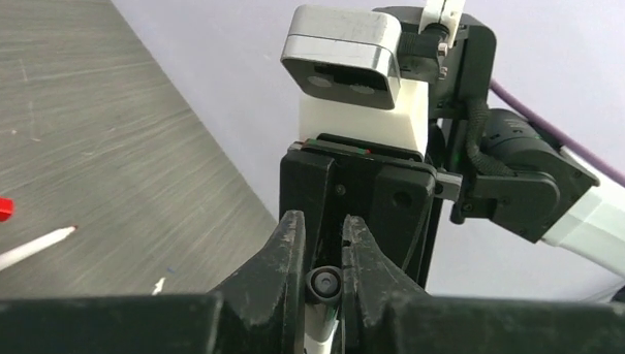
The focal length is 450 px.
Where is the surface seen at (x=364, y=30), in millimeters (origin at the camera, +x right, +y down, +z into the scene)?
(19, -54, 164)

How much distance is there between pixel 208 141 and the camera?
2.148ft

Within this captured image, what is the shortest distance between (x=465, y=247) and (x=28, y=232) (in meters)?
0.557

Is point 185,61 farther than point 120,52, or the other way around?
point 185,61

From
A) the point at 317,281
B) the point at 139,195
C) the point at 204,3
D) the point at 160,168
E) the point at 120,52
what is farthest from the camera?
the point at 204,3

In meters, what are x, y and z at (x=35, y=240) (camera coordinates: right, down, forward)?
(-0.205, 0.047, 0.337)

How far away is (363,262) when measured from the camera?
0.099m

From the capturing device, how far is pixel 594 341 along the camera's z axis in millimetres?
32

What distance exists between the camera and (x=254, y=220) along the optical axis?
2.108 ft

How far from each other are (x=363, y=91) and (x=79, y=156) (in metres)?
0.345

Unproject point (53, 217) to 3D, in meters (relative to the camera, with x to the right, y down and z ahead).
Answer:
(-0.207, 0.032, 0.363)

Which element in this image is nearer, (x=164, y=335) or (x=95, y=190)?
(x=164, y=335)

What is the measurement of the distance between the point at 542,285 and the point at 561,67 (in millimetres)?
322

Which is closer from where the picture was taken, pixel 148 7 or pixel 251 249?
pixel 251 249

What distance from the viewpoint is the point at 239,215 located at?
2.029ft

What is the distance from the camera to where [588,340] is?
0.032 metres

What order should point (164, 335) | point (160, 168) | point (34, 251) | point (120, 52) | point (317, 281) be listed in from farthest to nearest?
point (120, 52), point (160, 168), point (34, 251), point (317, 281), point (164, 335)

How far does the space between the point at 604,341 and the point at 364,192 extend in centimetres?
16.6

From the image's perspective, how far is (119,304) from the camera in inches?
1.35

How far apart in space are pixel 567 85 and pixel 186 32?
538mm

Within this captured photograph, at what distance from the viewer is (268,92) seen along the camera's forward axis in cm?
65.8

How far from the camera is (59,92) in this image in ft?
1.467

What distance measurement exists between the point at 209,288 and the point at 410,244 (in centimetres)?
33.9
